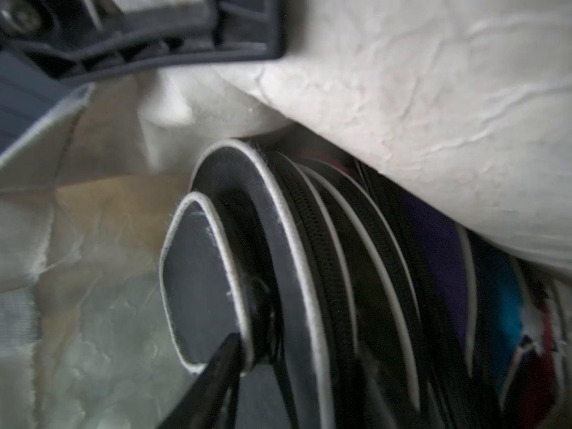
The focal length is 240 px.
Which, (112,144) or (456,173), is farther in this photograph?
(112,144)

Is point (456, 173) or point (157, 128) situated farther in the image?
point (157, 128)

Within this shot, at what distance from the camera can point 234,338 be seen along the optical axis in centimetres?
9.0

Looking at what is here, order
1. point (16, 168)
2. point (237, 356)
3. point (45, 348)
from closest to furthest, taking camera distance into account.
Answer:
point (237, 356) → point (16, 168) → point (45, 348)

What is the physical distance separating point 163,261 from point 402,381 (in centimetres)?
14.5

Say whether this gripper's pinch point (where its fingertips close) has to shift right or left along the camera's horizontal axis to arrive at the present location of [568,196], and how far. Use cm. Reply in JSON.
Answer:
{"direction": "right", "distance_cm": 6.5}

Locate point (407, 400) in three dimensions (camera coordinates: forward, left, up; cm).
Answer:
(6.6, -3.4, -4.8)

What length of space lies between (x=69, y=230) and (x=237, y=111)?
135mm

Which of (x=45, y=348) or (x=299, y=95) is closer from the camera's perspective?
(x=299, y=95)

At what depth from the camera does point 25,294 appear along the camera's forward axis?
0.14 meters

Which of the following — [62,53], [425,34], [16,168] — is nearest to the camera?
[425,34]

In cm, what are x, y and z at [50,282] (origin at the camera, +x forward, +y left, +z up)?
(14.9, 13.7, -3.7)

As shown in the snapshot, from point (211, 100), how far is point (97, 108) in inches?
1.93

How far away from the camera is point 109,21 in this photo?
0.06 meters

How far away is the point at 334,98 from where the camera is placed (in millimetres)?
63

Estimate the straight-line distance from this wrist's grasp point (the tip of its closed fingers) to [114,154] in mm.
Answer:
123

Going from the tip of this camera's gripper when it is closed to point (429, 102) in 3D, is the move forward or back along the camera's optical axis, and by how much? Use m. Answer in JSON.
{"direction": "back", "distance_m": 0.042}

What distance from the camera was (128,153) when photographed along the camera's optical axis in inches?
4.99

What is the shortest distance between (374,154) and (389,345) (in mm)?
62

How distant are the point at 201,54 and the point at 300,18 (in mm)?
27

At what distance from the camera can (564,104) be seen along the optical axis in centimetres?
4.4

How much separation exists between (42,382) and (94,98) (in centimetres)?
16.1

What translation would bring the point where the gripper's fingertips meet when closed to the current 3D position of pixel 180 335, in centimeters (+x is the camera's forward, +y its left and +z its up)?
(5.4, 6.9, -1.8)

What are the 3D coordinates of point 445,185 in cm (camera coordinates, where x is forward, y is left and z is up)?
(7.0, -4.8, 0.8)

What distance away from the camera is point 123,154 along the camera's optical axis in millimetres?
127

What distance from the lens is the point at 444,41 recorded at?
44 millimetres

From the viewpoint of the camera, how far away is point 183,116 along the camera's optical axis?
98mm
